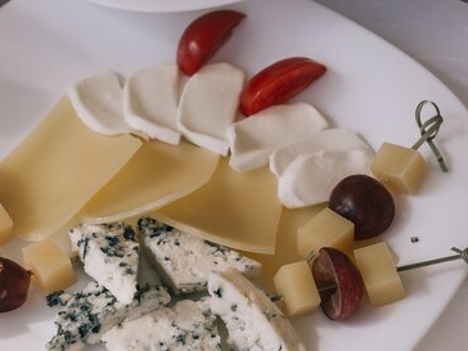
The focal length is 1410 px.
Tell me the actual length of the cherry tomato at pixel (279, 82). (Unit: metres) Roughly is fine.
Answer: 0.04
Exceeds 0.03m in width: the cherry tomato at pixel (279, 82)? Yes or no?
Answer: No
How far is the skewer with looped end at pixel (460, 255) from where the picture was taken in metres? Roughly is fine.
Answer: 0.55
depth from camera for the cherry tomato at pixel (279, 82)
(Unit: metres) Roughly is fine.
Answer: 0.61
